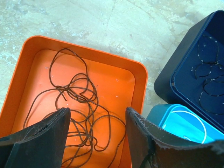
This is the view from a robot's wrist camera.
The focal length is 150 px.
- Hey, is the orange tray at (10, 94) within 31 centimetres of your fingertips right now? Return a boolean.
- true
